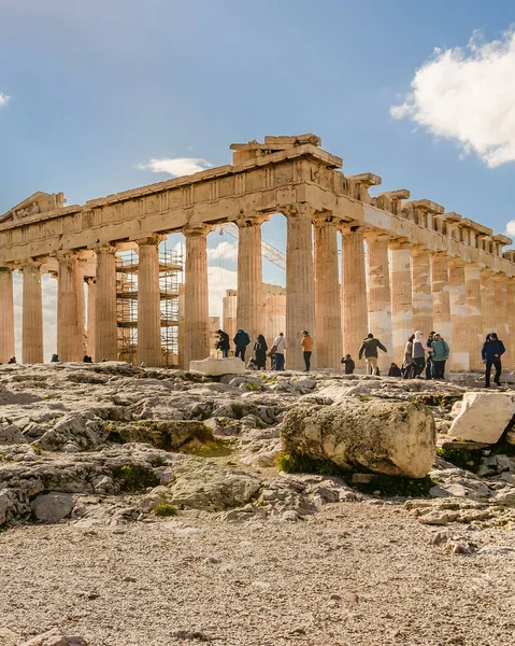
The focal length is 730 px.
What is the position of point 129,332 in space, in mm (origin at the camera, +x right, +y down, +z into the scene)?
(-6994, 500, 39781)

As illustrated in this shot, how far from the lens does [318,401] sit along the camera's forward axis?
1164cm

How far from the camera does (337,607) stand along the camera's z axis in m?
5.25

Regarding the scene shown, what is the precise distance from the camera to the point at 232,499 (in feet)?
28.3

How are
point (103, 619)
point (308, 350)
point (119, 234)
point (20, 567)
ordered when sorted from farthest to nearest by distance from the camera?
1. point (119, 234)
2. point (308, 350)
3. point (20, 567)
4. point (103, 619)

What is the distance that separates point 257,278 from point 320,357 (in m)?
3.70

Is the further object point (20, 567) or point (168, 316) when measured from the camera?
point (168, 316)

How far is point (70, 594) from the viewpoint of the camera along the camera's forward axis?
5477 mm

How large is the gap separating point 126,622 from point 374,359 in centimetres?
1872

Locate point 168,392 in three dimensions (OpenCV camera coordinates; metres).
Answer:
(-1.85, 1.43, 15.05)

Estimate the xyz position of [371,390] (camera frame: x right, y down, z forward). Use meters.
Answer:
(2.45, 1.45, 15.66)

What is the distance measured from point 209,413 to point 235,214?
1457cm

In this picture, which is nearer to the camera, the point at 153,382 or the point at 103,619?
the point at 103,619

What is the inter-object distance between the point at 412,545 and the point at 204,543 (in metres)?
1.99

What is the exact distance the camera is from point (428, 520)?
7773 millimetres

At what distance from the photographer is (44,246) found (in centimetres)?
3328

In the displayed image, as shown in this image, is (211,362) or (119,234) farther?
(119,234)

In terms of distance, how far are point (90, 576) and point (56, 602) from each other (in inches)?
25.1

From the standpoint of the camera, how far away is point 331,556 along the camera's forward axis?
6562 mm

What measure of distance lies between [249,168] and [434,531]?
20.5 m

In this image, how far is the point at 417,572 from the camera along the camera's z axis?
6074mm

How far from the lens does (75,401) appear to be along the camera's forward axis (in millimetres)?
13555

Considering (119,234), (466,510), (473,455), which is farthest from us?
(119,234)
